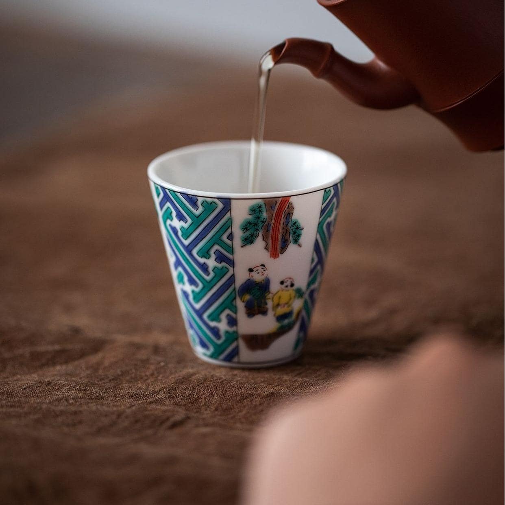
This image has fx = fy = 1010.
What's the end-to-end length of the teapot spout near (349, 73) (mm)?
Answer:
Taking its longest dimension, the teapot spout near (349, 73) measures about 50 millimeters.
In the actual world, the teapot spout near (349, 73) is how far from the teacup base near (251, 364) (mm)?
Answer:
The 3D distance between the teapot spout near (349, 73) and the teacup base near (251, 364) comes to 101 millimeters.
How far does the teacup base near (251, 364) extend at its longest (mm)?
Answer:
End to end, the teacup base near (251, 364) spans about 34 millimeters.
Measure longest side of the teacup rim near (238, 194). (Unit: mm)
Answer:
In real life, the teacup rim near (238, 194) is about 64 millimeters long.
